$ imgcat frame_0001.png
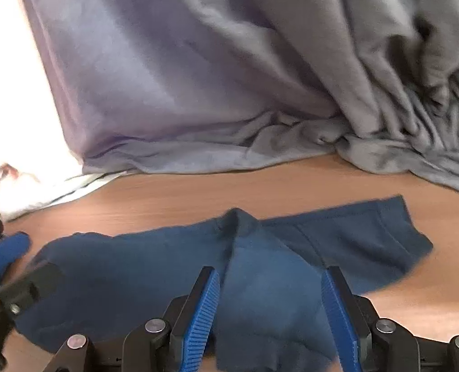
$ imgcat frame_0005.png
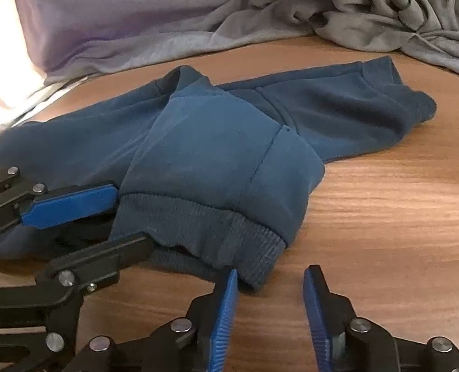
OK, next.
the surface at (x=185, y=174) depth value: 0.14 m
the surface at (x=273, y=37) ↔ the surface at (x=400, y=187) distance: 0.26 m
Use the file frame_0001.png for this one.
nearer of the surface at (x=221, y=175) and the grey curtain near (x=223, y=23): the grey curtain near (x=223, y=23)
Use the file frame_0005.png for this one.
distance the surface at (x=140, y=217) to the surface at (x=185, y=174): 0.03 m
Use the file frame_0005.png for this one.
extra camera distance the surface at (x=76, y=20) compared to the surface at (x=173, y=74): 0.09 m
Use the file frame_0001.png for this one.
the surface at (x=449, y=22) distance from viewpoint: 0.15 m
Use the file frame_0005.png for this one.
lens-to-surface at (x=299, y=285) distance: 0.11 m
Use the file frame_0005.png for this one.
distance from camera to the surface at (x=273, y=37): 0.31 m
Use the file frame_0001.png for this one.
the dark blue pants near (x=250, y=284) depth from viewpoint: 0.24 m
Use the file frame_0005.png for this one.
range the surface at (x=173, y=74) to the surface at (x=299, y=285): 0.19 m
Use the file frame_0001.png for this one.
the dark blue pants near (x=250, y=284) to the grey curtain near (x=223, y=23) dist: 0.27 m
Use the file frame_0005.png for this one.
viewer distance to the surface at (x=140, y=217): 0.14 m
